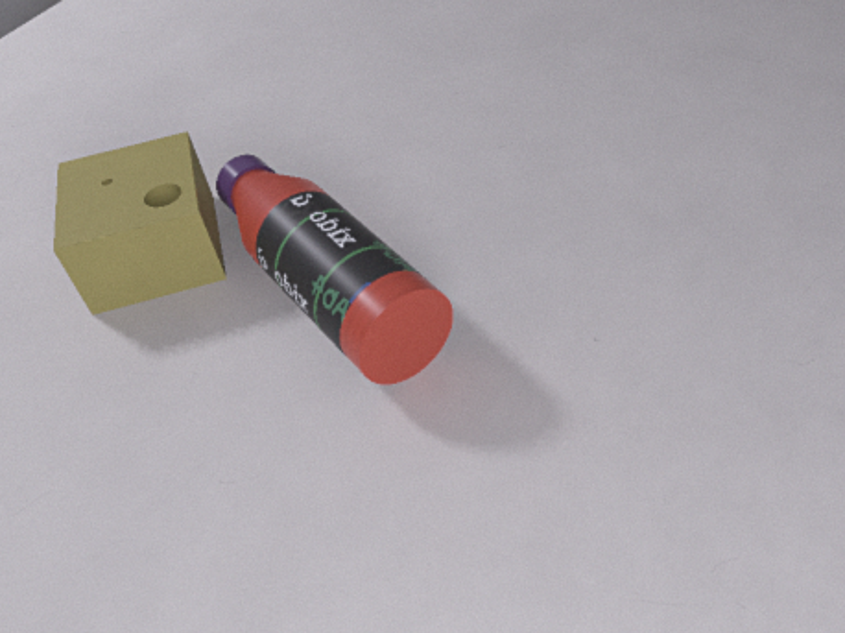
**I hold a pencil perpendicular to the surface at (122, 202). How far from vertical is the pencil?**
0 degrees.

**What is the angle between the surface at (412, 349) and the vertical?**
0 degrees.

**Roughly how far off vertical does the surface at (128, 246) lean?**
0 degrees.

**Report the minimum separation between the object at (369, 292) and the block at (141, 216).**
6 millimetres.

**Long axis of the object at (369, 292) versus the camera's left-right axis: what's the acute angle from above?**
54 degrees.

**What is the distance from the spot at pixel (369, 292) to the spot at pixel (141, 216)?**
132 millimetres.

